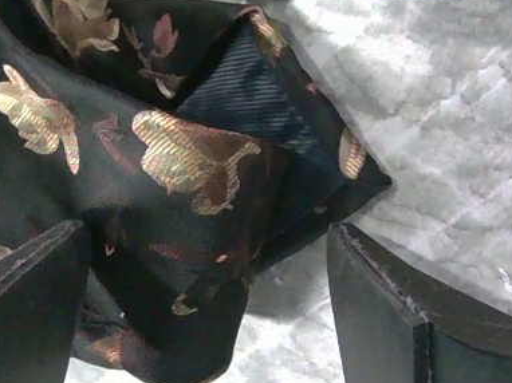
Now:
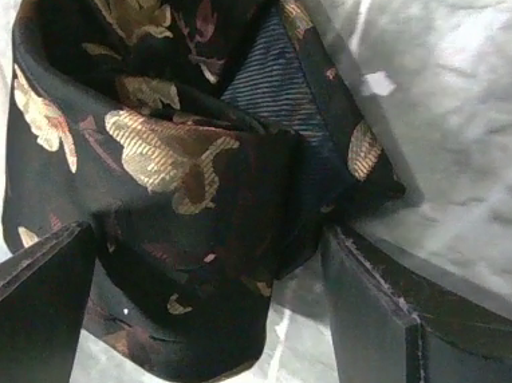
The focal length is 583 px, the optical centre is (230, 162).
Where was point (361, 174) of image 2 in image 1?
moved
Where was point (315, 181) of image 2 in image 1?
moved
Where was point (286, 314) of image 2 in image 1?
hidden
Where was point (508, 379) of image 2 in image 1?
on the gripper
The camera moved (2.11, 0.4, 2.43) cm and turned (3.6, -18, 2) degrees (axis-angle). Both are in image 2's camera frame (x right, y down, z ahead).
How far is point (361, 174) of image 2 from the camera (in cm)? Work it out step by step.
In image 1: it moved, so can't triangulate
Depth by eye ≈ 12.7 cm
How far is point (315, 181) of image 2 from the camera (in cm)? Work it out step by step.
In image 1: it moved, so can't triangulate
Depth by eye ≈ 13.4 cm
